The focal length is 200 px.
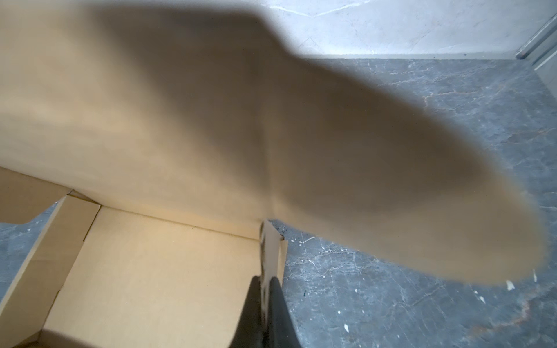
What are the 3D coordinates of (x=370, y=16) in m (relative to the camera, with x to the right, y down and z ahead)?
(0.195, -0.283, 0.373)

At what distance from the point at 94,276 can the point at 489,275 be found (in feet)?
1.549

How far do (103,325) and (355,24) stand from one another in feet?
1.956

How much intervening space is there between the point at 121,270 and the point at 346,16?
539 millimetres

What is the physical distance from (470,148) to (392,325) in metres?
0.271

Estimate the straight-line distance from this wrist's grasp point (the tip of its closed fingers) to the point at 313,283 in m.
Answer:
0.168

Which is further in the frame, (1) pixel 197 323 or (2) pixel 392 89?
(2) pixel 392 89

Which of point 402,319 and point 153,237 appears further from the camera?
point 153,237

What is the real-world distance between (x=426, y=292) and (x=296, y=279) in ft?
0.489

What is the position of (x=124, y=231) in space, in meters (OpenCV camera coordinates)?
(-0.194, 0.072, 0.264)

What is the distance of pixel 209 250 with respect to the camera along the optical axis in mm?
250

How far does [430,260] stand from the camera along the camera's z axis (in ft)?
0.748

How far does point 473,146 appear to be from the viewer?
303mm

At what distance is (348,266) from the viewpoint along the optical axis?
0.794 ft

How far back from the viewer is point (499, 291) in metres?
0.222

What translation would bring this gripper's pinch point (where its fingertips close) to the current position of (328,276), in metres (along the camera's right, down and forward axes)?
(0.073, 0.066, 0.143)

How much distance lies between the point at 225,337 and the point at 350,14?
523 millimetres

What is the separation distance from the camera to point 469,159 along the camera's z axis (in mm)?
276

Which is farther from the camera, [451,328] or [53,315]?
[53,315]

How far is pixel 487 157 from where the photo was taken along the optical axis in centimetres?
29.3

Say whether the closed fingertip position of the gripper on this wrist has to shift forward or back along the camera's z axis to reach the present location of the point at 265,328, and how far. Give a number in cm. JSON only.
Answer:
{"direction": "back", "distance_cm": 2.7}

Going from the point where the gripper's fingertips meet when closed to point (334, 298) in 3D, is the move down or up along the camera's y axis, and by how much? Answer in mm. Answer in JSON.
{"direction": "down", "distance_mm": 86}

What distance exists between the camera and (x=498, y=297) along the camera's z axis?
0.720ft

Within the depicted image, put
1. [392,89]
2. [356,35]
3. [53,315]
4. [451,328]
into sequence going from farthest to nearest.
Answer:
[356,35] > [392,89] > [53,315] > [451,328]

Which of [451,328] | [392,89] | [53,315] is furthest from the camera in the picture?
[392,89]

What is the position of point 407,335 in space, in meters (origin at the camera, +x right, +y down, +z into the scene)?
(0.151, 0.162, 0.210)

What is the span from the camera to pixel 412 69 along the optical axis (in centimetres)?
38.0
